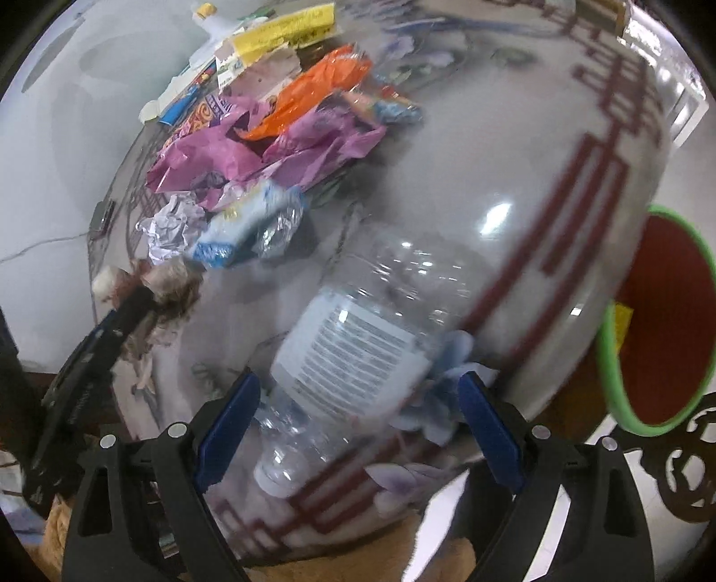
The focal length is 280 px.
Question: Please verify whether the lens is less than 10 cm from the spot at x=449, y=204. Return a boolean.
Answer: False

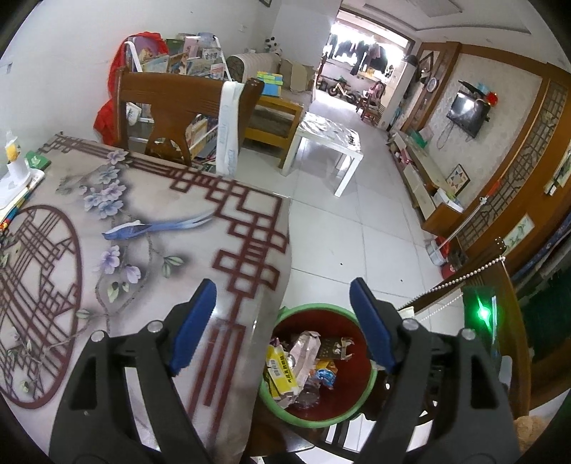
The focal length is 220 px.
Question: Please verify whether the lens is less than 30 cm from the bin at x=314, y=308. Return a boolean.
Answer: False

